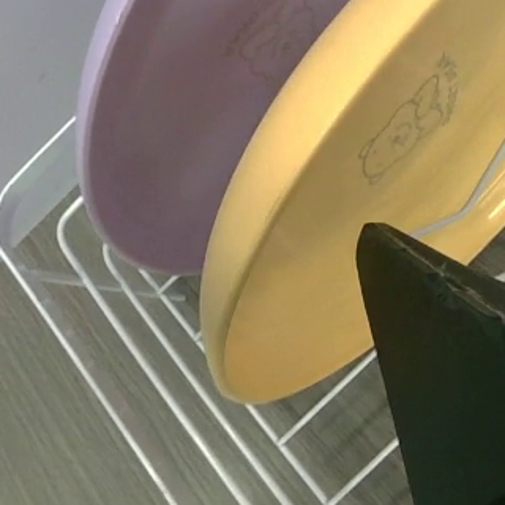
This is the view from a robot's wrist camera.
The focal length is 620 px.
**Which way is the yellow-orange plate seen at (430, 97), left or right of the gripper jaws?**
right

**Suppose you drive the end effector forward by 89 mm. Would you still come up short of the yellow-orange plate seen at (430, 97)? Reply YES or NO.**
NO

